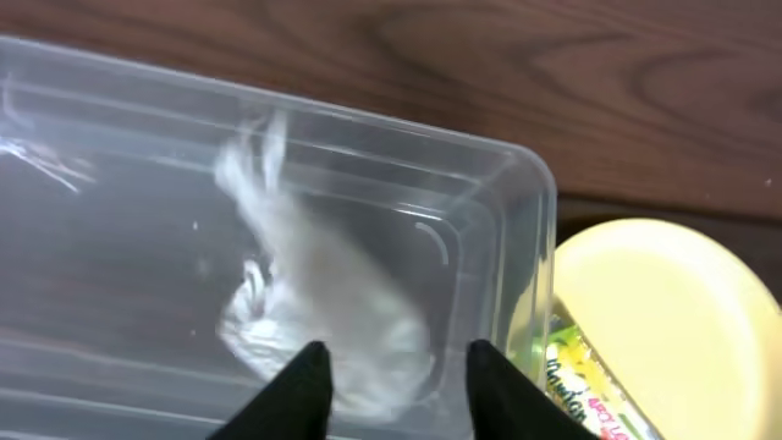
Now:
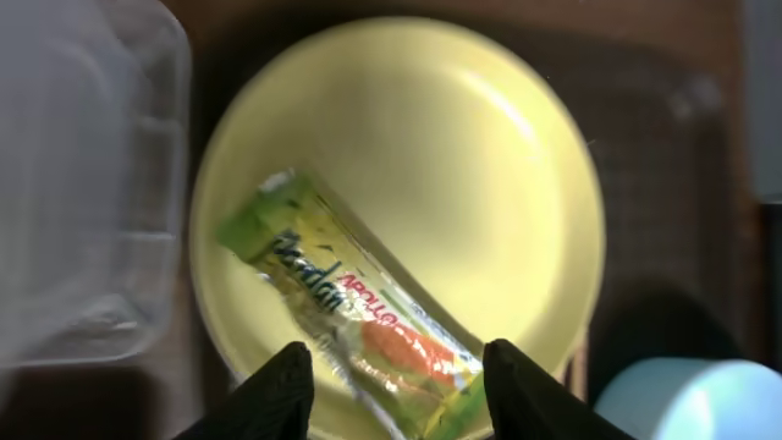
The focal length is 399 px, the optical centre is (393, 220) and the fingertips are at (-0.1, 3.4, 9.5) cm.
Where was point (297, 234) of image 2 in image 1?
[560, 363]
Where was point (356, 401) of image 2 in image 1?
out of view
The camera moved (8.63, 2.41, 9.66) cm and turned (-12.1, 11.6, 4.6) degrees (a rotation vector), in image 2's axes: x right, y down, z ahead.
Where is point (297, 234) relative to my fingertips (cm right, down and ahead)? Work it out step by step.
Same point in image 1: (560, 363)
Lens distortion: small
Without the rotation = (560, 363) rotated by (12.1, -11.6, -4.6) degrees = (472, 258)
Disparity in x = 472 - 297 = 175 px
Pixels from centre = 472 - 393 = 79 px
Depth = (focal length × move right - pixels from centre × move ahead) / disparity = (399 × 8.63 - 79 × 9.66) / 175 = (3443.37 - 763.14) / 175 = 2680.23 / 175 = 15.3 cm
Right of the camera = (x - centre x) × depth / focal length = (297 - 393) × 15.3 / 399 = -3.7 cm
Down from the camera = (y - centre y) × depth / focal length = (234 - 220) × 15.3 / 399 = 0.5 cm
Offset = (right, down, depth) - fingertips = (-3.7, 0.5, 15.3) - (-0.1, 3.4, 9.5) = (-3.6, -2.9, 5.8) cm
Between the fingers? no
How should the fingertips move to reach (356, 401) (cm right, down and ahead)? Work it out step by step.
Same point in image 1: out of view, so can't triangulate
Depth by eye ≈ 17.0 cm
Right of the camera = (x - centre x) × depth / focal length = (356 - 393) × 17.0 / 399 = -1.6 cm
Down from the camera = (y - centre y) × depth / focal length = (401 - 220) × 17.0 / 399 = 7.7 cm
Offset = (right, down, depth) - fingertips = (-1.6, 7.7, 17.0) - (-0.1, 3.4, 9.5) = (-1.5, 4.3, 7.5) cm
Between the fingers? no
